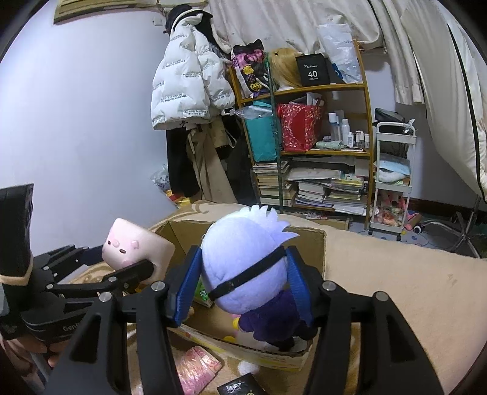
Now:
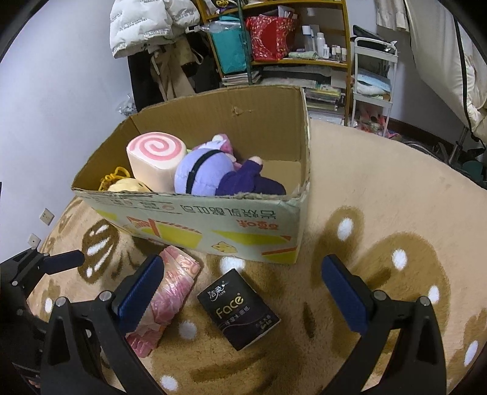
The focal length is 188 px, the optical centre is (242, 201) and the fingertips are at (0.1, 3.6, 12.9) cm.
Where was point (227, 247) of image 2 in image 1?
[246, 358]
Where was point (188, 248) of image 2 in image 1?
[213, 350]
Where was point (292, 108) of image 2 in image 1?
[313, 249]
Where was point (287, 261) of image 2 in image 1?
[292, 370]
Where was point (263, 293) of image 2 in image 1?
[270, 391]
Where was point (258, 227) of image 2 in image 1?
[272, 359]
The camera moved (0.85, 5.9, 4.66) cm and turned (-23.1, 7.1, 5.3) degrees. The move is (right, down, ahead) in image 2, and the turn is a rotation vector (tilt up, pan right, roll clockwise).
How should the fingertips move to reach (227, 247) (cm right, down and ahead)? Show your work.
Match in image 1: (246, 358)
Lens distortion: too large to triangulate
Estimated depth ≈ 15.8 cm
Right of the camera = (x − centre x) × depth / focal length = (227 − 242) × 15.8 / 188 = -1.3 cm
Down from the camera = (y − centre y) × depth / focal length = (247 − 201) × 15.8 / 188 = 3.9 cm
Offset = (right, down, depth) − fingertips = (-1.3, 3.9, 15.8) − (0.1, 3.6, 12.9) = (-1.4, 0.3, 2.9) cm
Between the fingers? no
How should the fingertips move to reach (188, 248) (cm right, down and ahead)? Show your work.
Match in image 1: (213, 350)
Lens distortion: large, but it mostly cancels out here
Without the rotation = (213, 350) rotated by (23.1, -7.1, -5.3) degrees = (205, 257)
Parallax in x = 205 − 188 = 17 px
Pixels from centre = 205 − 242 = -37 px
Depth = (focal length × move right − pixels from centre × move ahead) / parallax = (188 × 0.85 − (-37) × 4.66) / 17 = (159.8 − (-172.42)) / 17 = 332.22 / 17 = 19.5 cm
Right of the camera ≈ -5.9 cm
Down from the camera ≈ 5.1 cm
Offset = (right, down, depth) − fingertips = (-5.9, 5.1, 19.5) − (0.1, 3.6, 12.9) = (-6.0, 1.5, 6.6) cm
Between the fingers? no
